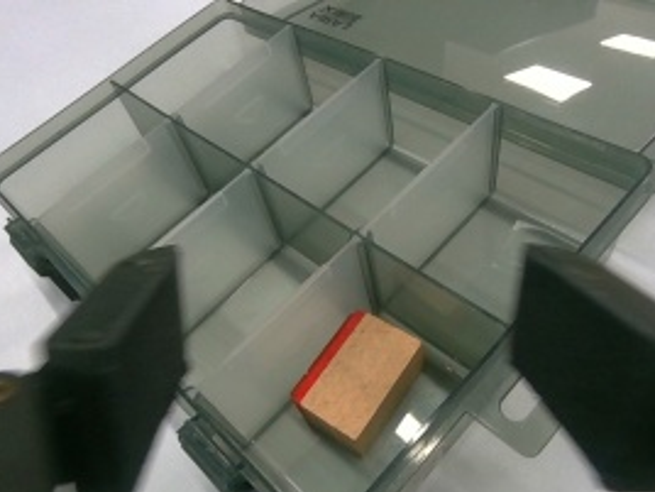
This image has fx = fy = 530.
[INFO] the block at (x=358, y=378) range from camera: 15.2 cm.
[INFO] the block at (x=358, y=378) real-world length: 3.7 cm.
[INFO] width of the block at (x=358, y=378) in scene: 2.6 cm.
